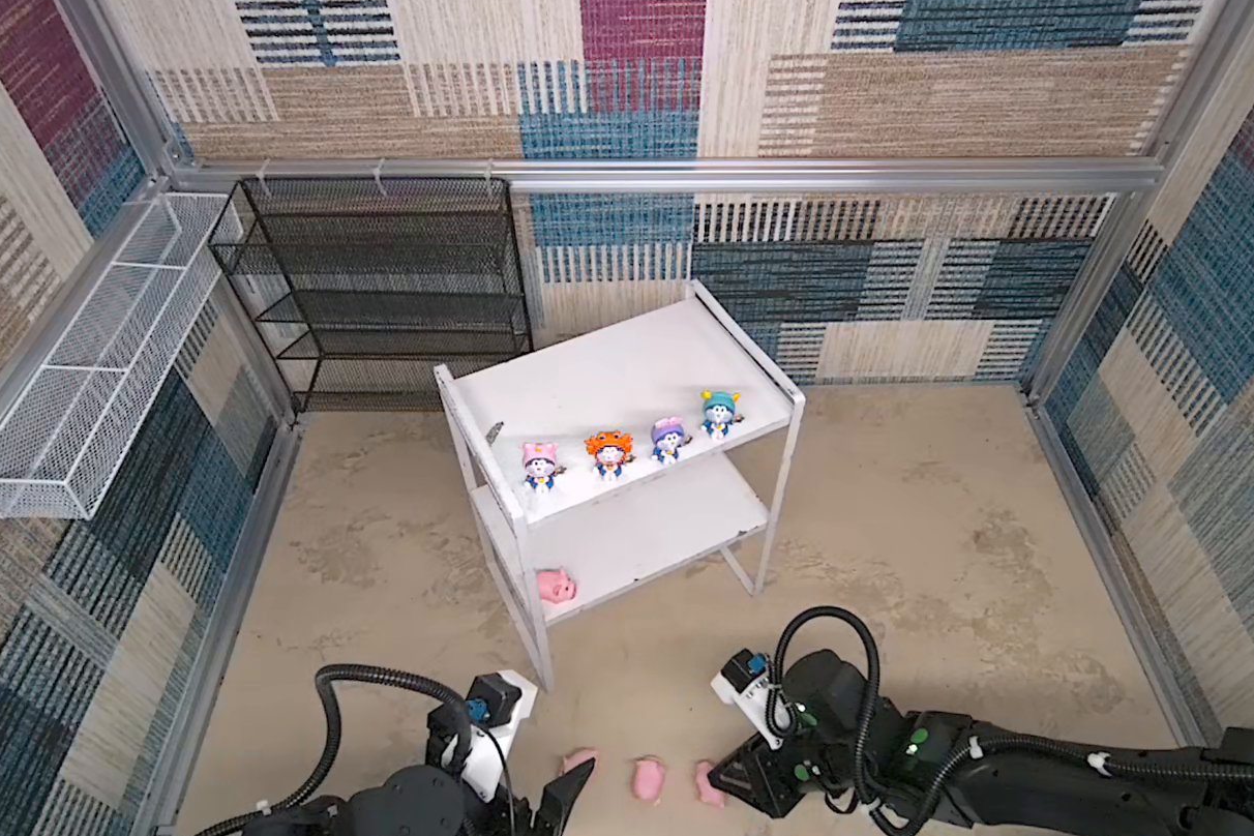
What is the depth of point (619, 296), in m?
1.139
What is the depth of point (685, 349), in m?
0.810
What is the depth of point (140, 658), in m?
0.899
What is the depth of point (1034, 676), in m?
0.936
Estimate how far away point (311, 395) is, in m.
1.132
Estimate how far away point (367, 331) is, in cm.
117.5
